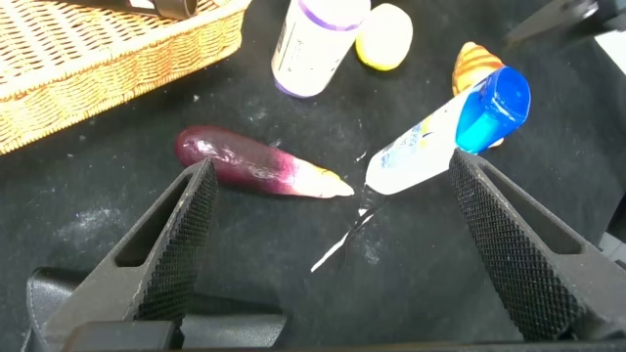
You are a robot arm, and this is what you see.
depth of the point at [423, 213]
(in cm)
It's roughly 35.2 cm from the lens.
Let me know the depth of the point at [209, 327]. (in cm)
Maybe 21.9 cm.
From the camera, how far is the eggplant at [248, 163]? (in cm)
About 26.8 cm.
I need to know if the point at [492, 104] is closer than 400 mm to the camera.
Yes.
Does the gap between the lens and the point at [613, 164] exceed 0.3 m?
Yes.
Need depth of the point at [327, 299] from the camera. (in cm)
I'd say 28.8 cm.
